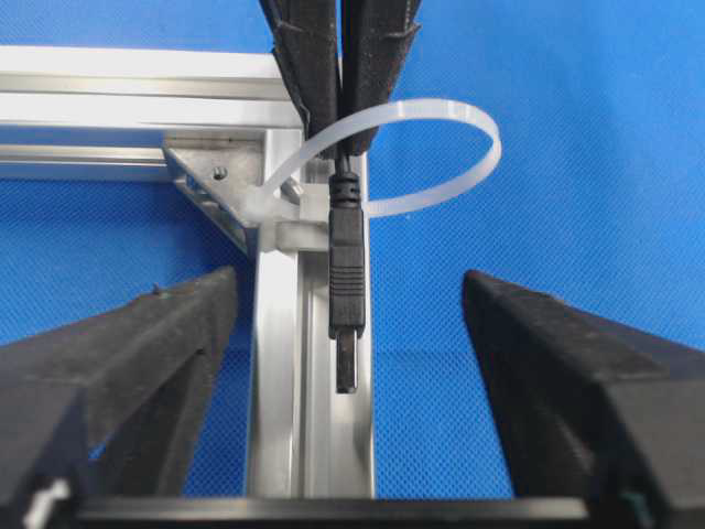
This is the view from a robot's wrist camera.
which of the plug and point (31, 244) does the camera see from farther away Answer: Point (31, 244)
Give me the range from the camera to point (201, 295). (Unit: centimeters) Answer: ~13.1 cm
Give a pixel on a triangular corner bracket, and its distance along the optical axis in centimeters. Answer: (210, 182), 19.8 cm
